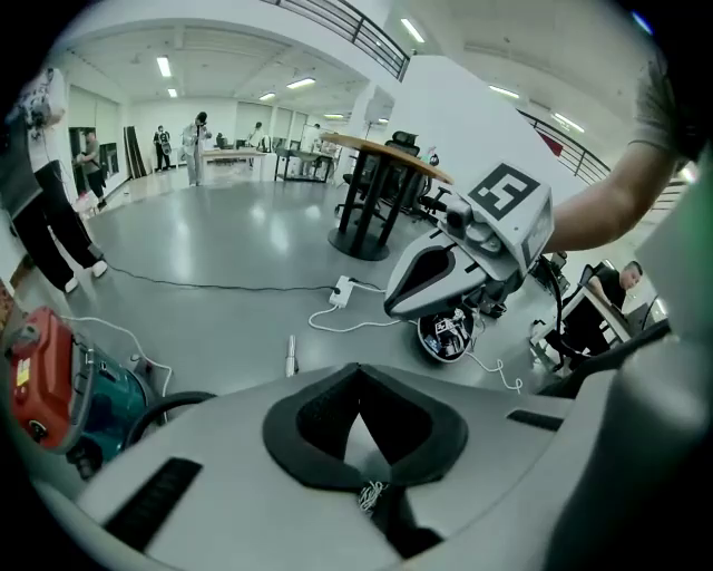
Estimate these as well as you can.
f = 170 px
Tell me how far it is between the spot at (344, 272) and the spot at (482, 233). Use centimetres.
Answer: Estimated: 99.6 centimetres.
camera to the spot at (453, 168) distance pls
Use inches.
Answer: About 101.2 inches.
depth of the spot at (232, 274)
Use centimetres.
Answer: Its depth is about 82.0 centimetres.
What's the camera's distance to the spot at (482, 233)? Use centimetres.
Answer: Looks like 14.5 centimetres.
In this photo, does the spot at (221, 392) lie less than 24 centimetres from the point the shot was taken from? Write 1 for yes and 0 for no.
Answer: 0
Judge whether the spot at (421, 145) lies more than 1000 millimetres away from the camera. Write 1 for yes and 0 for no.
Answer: 1
